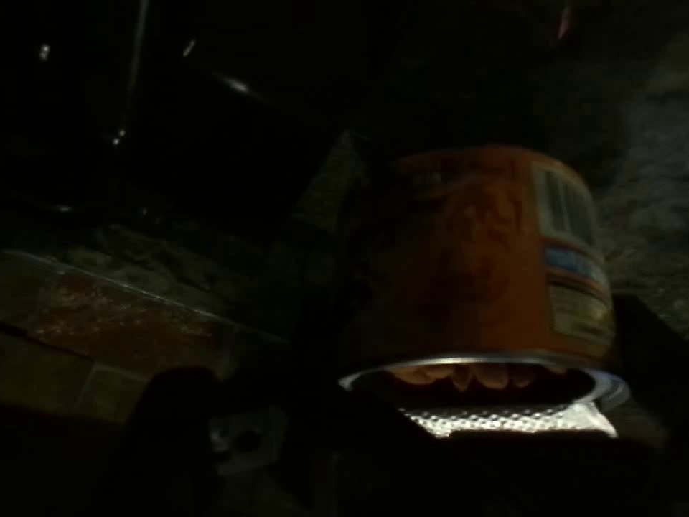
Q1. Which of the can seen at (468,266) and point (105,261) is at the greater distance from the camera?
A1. point (105,261)

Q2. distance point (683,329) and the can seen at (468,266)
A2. around 8.4 in

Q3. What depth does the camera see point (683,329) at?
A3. around 10.6 in

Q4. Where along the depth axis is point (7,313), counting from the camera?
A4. around 11.0 in

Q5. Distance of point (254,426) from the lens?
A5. around 4.5 in

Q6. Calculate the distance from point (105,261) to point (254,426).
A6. around 8.4 in

